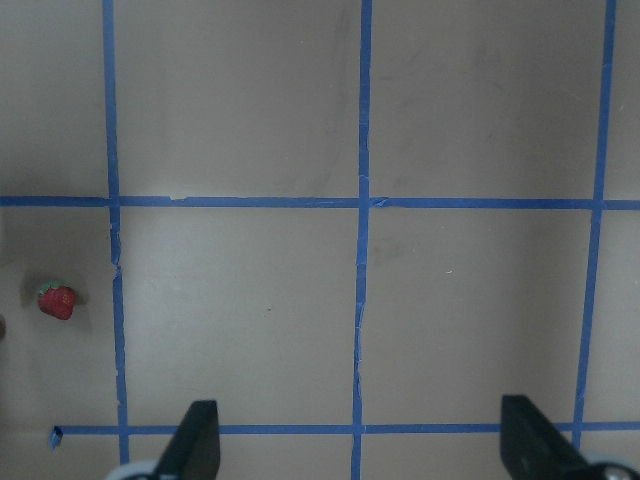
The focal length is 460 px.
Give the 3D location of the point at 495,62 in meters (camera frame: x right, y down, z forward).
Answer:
(0.166, -0.171, 0.442)

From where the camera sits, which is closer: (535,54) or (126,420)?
(535,54)

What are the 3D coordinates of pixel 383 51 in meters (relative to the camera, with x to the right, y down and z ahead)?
(0.059, -0.179, 0.438)

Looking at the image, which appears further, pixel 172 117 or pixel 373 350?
pixel 373 350

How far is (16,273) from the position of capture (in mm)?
455

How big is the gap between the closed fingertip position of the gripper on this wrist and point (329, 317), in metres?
0.311

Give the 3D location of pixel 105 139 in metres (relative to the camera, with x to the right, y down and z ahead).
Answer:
(-0.205, -0.097, 0.441)

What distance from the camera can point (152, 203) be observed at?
1.476 ft

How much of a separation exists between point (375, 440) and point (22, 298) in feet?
1.266

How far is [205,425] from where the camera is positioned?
13.1 cm

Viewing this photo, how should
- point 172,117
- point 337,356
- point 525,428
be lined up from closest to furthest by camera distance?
point 525,428, point 172,117, point 337,356

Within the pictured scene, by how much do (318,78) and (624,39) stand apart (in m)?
0.296

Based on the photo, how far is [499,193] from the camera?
45.9 cm

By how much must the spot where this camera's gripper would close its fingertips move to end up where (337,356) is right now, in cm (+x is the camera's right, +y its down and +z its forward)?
(0.4, 6.0, 31.6)

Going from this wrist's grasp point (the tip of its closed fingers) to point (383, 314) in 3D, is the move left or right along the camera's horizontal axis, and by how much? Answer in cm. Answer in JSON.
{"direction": "right", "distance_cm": 5.1}

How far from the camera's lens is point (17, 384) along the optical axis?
0.469 meters

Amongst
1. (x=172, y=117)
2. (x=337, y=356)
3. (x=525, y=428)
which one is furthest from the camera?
(x=337, y=356)

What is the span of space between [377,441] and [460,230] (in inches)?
9.34

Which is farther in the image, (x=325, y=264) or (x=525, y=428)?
(x=325, y=264)

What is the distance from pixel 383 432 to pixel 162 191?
0.334 meters

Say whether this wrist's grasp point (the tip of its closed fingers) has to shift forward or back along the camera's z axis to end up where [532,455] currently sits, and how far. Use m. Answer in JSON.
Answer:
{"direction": "back", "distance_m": 0.036}

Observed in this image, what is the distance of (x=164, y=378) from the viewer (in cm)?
47.3

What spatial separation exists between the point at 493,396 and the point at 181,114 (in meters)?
0.425

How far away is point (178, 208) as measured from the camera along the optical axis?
45.2 cm

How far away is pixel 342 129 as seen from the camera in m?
0.447

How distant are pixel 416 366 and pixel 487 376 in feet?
0.249

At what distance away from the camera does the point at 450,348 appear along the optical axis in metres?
0.478
